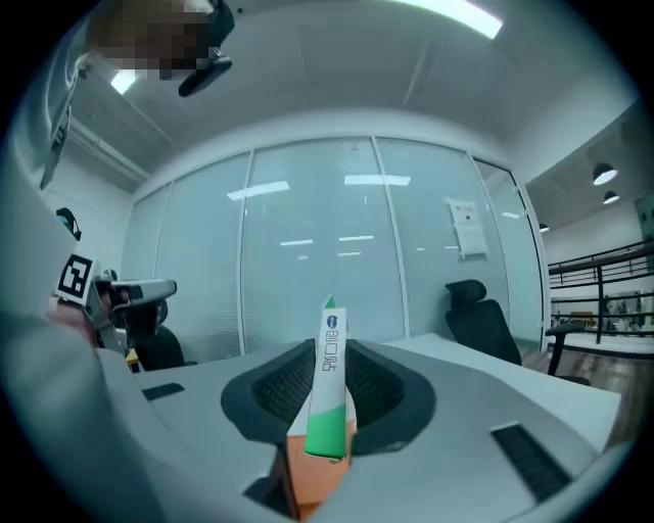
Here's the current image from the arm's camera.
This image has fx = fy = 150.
Point <236, 234> is at a depth of 1087 mm.
The estimated depth of point <221, 283> from the camera is 1025 mm.
Seen from the camera, point <408, 130> lies at a depth of 1261 mm.
